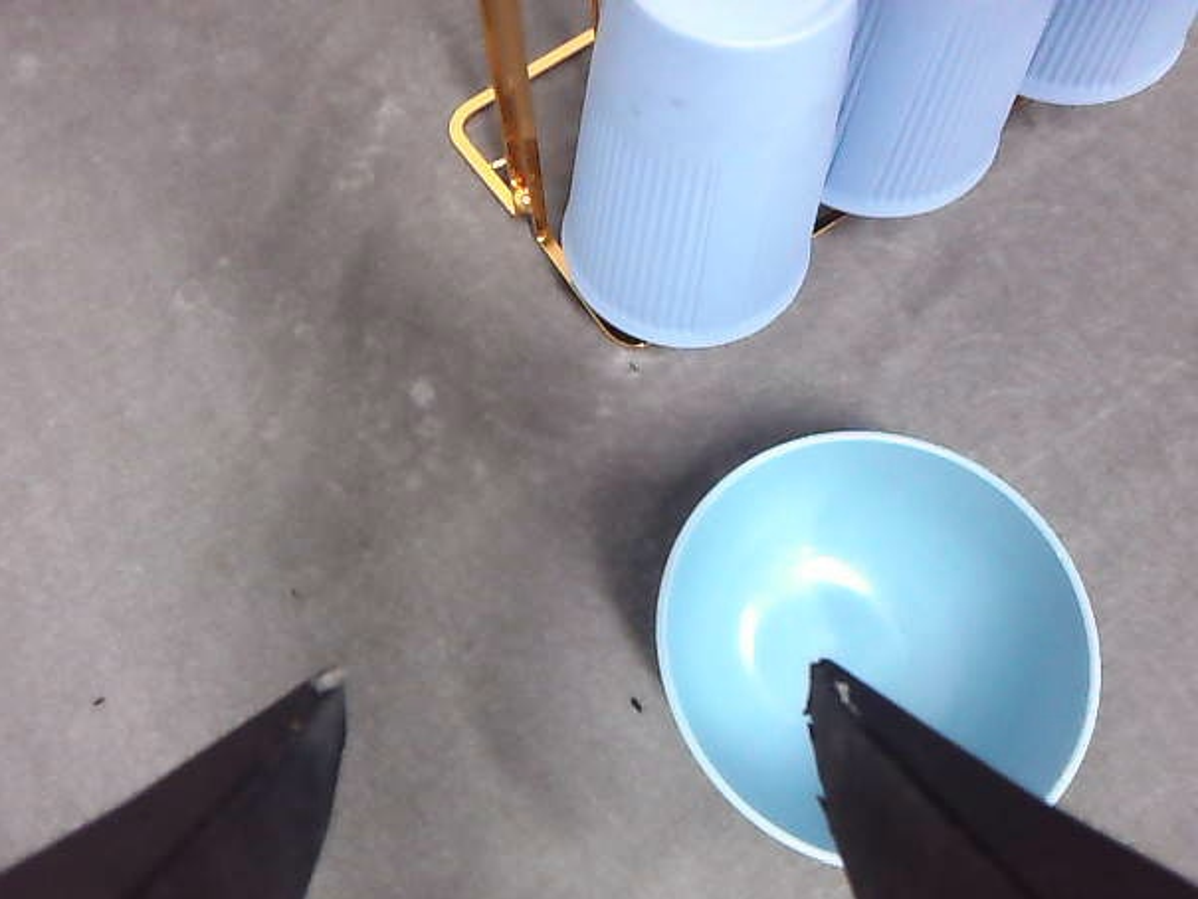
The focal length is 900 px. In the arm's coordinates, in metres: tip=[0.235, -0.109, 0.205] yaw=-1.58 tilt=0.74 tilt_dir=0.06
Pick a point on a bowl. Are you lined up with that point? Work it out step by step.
Bowl: at (874, 553)
Going straight down, the gripper lands at: (622, 777)
Error right in the image ~ 0.086 m
Error up in the image ~ 0.069 m
Image right, in the arm's axes = (cos(yaw), sin(yaw)) = (cos(-1.58), sin(-1.58)) = (-0.009, -1.000)
Image up, in the arm's axes = (-sin(yaw), cos(yaw)) = (1.000, -0.009)
Move = error right * image right + error up * image up = 0.086 * (-0.009, -1.000) + 0.069 * (1.000, -0.009) = (0.068, -0.087) m
Goal = tip + move = (0.235, -0.109) + (0.068, -0.087) = (0.303, -0.196) m
Distance to move = sqrt(0.068**2 + (-0.087)**2) = 0.110 m
Lined up (within 0.02 m)? 0.110 >= 0.02, so no
